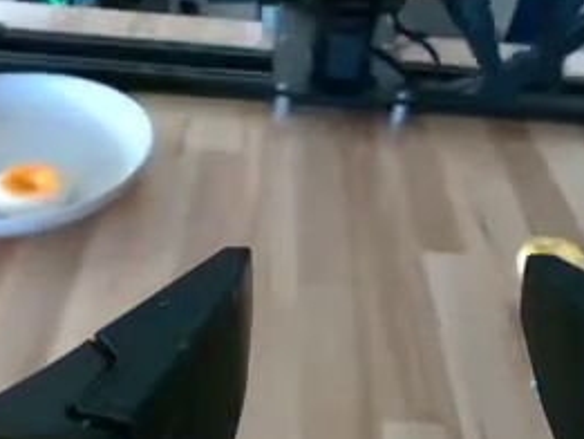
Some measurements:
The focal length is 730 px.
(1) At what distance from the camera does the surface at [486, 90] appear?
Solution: ~0.667 m.
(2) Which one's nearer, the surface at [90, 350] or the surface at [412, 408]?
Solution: The surface at [90, 350].
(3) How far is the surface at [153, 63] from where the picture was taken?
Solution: ~0.701 m.
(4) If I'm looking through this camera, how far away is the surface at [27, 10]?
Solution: ~0.788 m.
